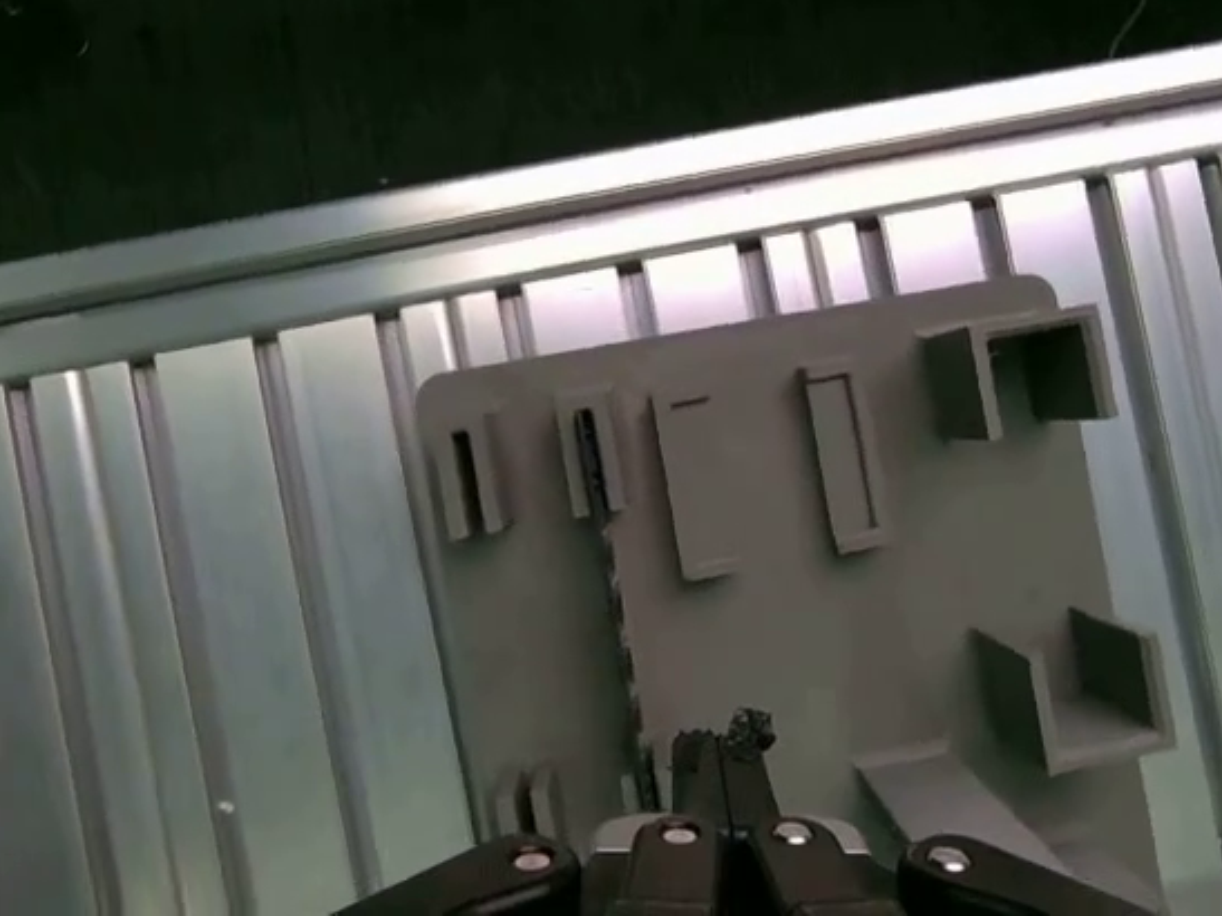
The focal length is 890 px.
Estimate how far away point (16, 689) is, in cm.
27.2
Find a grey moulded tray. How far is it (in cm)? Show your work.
Location: (827, 512)
Edges: (452, 690), (1106, 579)
Apparent size = sqrt((1106 - 452)**2 + (690 - 579)**2) = 663 px
Physical size ~ 21.2 cm
Distance = focal length * physical size / apparent size = 890 * 21.2 / 663 = 28.5 cm
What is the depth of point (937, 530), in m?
0.28
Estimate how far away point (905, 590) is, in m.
0.28
